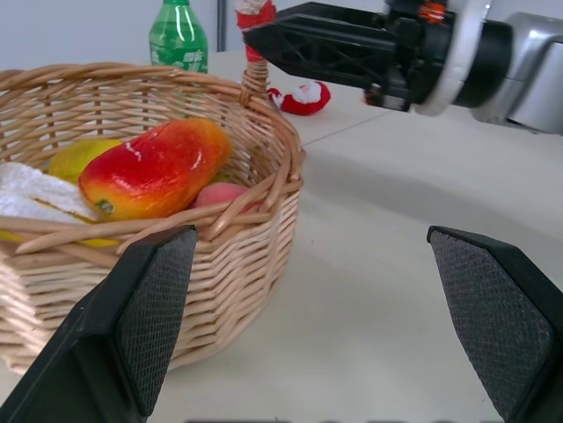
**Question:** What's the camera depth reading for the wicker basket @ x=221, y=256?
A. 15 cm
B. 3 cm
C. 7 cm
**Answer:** A

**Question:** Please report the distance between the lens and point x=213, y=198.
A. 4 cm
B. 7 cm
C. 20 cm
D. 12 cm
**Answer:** C

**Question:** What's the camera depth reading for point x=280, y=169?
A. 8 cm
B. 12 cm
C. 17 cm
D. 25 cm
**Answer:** C

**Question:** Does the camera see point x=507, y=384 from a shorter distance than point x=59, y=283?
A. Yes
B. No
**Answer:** A

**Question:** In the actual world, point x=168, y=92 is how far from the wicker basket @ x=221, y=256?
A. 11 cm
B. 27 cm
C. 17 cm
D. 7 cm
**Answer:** C

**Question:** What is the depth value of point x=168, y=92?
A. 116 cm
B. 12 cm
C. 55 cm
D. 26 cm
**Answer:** D

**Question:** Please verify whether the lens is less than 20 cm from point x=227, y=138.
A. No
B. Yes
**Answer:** A

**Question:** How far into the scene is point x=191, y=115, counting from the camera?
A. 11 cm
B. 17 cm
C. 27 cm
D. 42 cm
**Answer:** C

